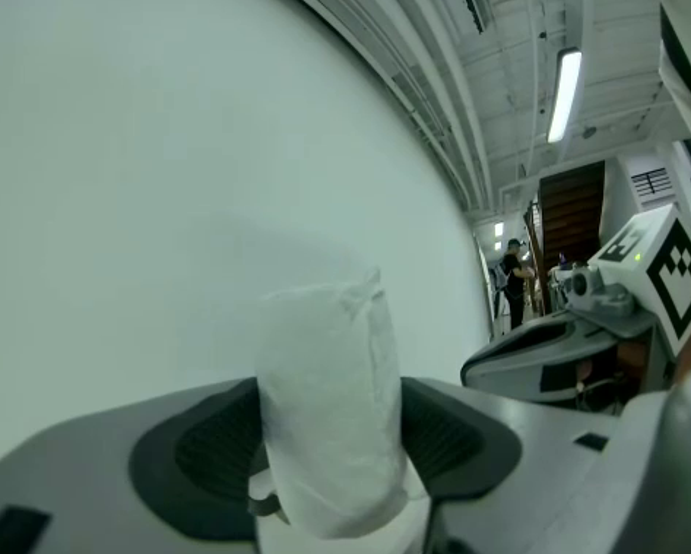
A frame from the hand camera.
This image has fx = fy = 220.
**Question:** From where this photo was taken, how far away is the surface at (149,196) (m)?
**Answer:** The depth is 0.188 m.

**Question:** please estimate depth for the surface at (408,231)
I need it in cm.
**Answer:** I'd say 85.3 cm.

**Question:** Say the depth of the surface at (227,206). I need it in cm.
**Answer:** That's 26.9 cm.

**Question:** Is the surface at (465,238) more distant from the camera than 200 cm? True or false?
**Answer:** true

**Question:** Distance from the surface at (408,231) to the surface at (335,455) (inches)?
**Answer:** Estimated: 33.8 in.

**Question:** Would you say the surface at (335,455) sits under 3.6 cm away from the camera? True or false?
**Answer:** false

